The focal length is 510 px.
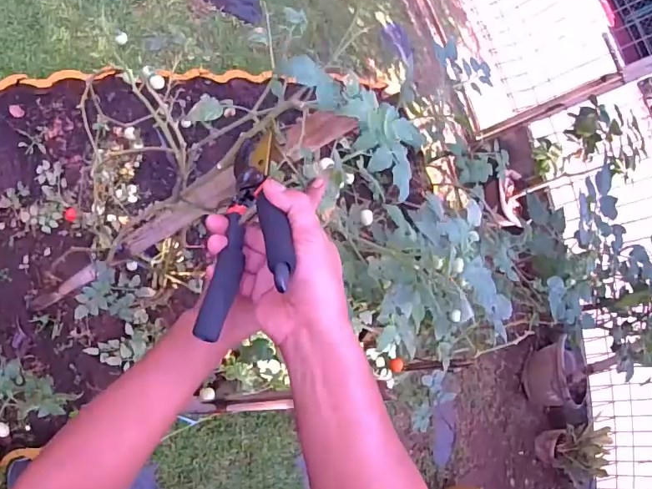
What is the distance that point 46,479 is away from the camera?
31.0cm

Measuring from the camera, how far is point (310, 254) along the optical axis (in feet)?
1.237

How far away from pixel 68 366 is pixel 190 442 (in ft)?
1.549

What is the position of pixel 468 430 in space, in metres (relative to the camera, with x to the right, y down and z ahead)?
(0.736, 0.879, 2.347)

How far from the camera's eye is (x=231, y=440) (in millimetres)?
1545

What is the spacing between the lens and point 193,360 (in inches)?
17.11

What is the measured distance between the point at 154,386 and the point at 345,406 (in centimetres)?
15.9

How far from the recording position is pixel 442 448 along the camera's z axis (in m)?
2.187

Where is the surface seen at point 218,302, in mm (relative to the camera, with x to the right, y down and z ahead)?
(-84, 45, 394)

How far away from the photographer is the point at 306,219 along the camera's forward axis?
38.8 centimetres

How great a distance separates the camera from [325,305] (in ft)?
1.219

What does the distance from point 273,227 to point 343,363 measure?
0.373 ft

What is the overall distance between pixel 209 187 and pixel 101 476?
365 millimetres

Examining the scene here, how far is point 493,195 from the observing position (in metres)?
2.851

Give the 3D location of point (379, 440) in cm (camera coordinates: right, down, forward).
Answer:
(4.4, 14.4, 36.5)

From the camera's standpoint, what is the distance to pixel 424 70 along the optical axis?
9.844 feet
